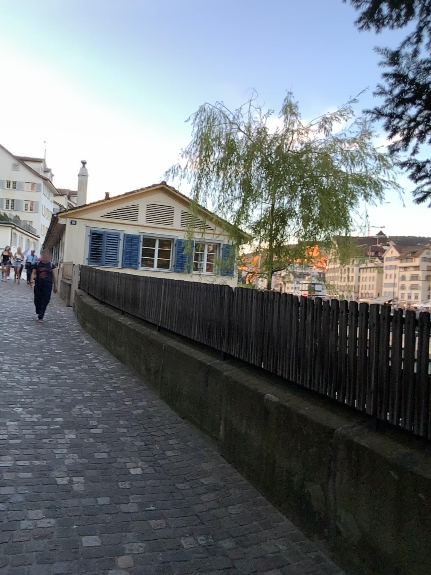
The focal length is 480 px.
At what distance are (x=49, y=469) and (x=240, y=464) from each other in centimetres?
133

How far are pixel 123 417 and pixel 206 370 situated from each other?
94 centimetres

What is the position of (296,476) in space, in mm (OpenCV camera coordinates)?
(491, 1171, 2871)

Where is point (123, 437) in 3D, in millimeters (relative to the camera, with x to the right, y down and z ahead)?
(-756, 1300, 3963)

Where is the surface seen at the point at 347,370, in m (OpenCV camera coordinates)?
(0.75, 0.50, 2.69)

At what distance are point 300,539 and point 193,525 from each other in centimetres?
62

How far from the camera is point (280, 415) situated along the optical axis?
308 cm

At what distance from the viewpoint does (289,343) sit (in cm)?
327

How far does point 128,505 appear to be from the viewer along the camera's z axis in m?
2.91

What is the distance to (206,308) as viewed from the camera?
14.7 feet

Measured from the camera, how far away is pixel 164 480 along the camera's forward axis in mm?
3285

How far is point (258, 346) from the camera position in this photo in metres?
3.64

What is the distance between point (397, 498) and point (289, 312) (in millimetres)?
1419

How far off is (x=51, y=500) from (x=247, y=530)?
3.83 ft

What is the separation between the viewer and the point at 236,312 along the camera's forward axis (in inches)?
157

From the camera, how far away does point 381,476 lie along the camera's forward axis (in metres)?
2.25

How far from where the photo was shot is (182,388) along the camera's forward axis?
4684 millimetres

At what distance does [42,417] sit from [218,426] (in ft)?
5.08
